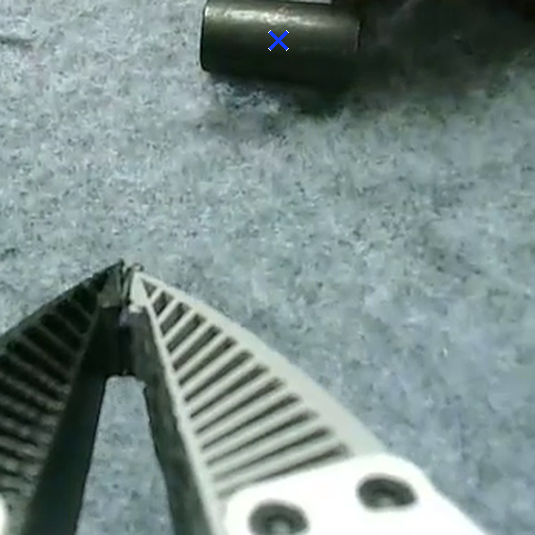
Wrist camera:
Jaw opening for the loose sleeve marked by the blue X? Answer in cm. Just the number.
1.7
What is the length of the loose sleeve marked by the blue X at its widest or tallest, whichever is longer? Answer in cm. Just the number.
3.4
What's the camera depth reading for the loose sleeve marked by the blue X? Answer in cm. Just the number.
15.1
